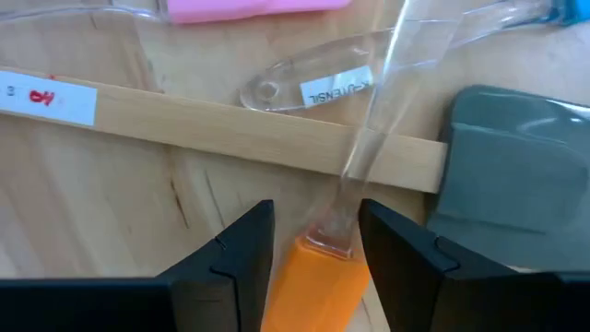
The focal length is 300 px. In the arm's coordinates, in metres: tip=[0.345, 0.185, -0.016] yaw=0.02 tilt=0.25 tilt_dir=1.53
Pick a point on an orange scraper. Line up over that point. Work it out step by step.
Orange scraper: pixel (318, 288)
Spot straight below the gripper: (322, 215)
Gap right in the image ≈ -0.002 m
Gap up in the image ≈ -0.021 m
Image right, in the arm's axes = (cos(yaw), sin(yaw)) = (cos(0.02), sin(0.02)) = (1.000, 0.020)
Image up, in the arm's axes = (-sin(yaw), cos(yaw)) = (-0.020, 1.000)
Move = gap right × image right + gap up × image up = -0.002 × (1.000, 0.020) + (-0.021) × (-0.020, 1.000) = (-0.002, -0.021) m
New position = tip + move = (0.345, 0.185) + (-0.002, -0.021) = (0.343, 0.164) m
Distance to move = √((-0.002)² + (-0.021)²) = 0.021 m
Lined up before the move (within 0.02 m)? 0.021 ≥ 0.02, so no
